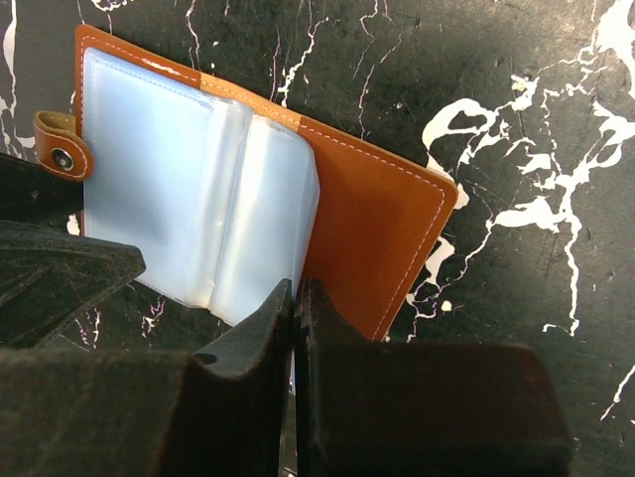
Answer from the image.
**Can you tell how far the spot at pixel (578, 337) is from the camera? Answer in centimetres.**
Approx. 13.6 centimetres.

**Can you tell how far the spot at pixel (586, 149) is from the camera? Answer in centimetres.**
Approx. 11.3 centimetres.

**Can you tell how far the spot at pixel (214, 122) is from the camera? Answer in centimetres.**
Approx. 13.7 centimetres.

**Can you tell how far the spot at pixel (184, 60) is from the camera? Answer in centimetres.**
Approx. 14.6 centimetres.

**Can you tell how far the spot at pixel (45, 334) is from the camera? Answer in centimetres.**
Approx. 13.2 centimetres.

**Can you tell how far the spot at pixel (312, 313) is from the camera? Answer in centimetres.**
Approx. 10.5 centimetres.

